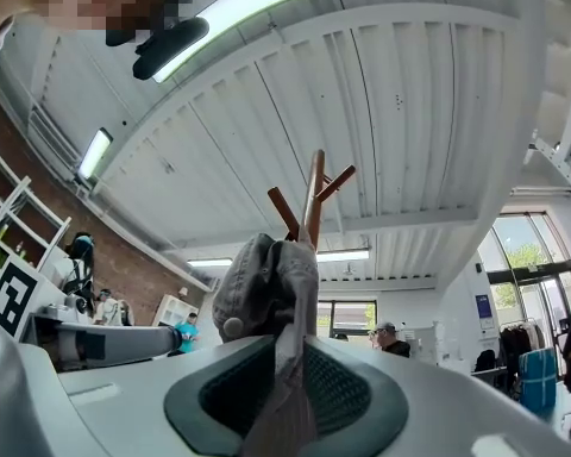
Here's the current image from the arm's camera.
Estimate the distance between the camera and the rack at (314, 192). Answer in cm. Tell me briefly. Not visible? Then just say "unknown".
Close to 35 centimeters.
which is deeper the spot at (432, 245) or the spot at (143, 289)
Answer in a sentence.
The spot at (143, 289) is more distant.
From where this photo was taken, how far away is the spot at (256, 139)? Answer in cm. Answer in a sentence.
Its depth is about 172 centimeters.
